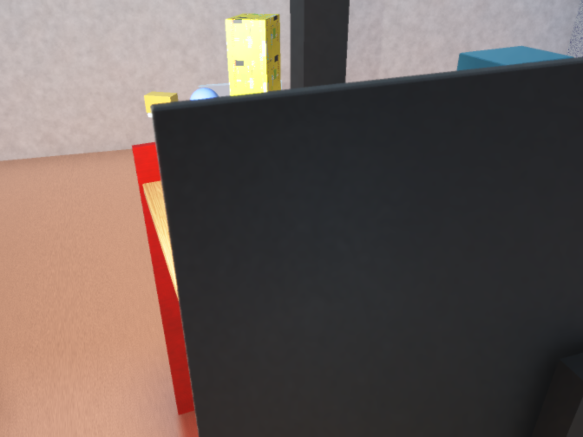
Input: I'm trying to figure out if point x=185, y=418 or the box at pixel x=253, y=53 is closer to the camera. Which?
Output: When point x=185, y=418 and the box at pixel x=253, y=53 are compared by distance to the camera, the closer is the box at pixel x=253, y=53.
Input: delta depth point x=147, y=152 vs point x=326, y=201? Round it.
Output: The distance from the camera to point x=147, y=152 exceeds that to point x=326, y=201 by 40 inches.
Input: What depth would a depth sensor at the camera report for point x=571, y=82? Round it.
Output: Relative to the camera, point x=571, y=82 sits at a depth of 10 inches.
Input: How far does the camera sit from point x=270, y=425? Round it.
Output: Point x=270, y=425 has a depth from the camera of 12 inches.
